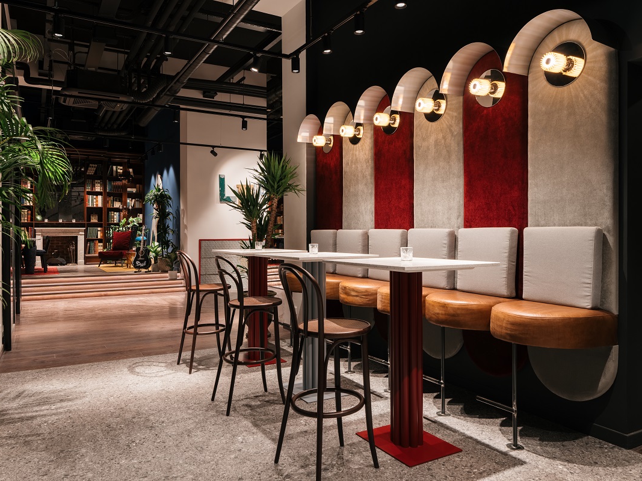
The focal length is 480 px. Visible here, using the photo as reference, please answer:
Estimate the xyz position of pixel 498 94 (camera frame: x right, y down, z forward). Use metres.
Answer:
(1.31, -1.08, 3.60)

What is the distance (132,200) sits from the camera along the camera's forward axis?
15.0m

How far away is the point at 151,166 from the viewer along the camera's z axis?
14.2 meters

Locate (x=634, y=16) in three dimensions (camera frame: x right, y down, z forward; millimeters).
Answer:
(1713, -1227, 2691)

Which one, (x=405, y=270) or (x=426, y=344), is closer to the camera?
(x=405, y=270)

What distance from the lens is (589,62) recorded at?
293cm

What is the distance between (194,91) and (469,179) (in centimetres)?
847

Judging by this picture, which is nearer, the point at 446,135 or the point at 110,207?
the point at 446,135

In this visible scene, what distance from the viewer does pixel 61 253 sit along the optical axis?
14.4 meters

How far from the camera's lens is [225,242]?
10.8m

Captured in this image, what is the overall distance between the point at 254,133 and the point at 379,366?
27.0 feet

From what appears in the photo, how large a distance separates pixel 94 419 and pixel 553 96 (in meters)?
3.57

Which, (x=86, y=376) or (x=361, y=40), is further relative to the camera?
(x=361, y=40)

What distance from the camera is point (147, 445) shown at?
101 inches

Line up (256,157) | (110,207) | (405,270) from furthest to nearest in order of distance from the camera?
(110,207)
(256,157)
(405,270)

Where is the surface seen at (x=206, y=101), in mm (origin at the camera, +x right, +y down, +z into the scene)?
(-2410, -2921, 10011)

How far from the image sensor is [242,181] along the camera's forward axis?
1126 centimetres

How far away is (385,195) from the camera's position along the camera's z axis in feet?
15.7

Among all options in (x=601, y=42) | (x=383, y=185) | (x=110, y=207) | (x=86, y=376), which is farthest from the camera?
(x=110, y=207)

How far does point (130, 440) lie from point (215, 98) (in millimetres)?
9510

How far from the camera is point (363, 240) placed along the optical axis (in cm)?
493

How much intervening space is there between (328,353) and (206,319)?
441 cm

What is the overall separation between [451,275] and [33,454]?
301 centimetres
